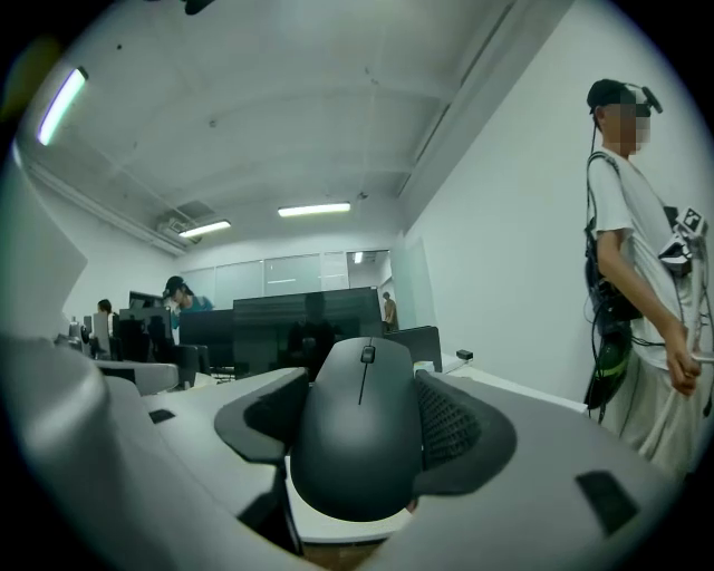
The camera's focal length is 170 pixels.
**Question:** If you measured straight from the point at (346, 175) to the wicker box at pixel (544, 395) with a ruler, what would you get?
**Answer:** I don't see any wicker box in this image.

**Question:** How far away from the viewer does the point at (440, 255) sit?
**Answer:** 2.3 m

**Question:** Could you work out the distance between the point at (418, 209) and the point at (308, 133)?
**Answer:** 2.4 m

**Question:** Where in the image can you see a dark grey mouse?
**Answer:** (360, 429)

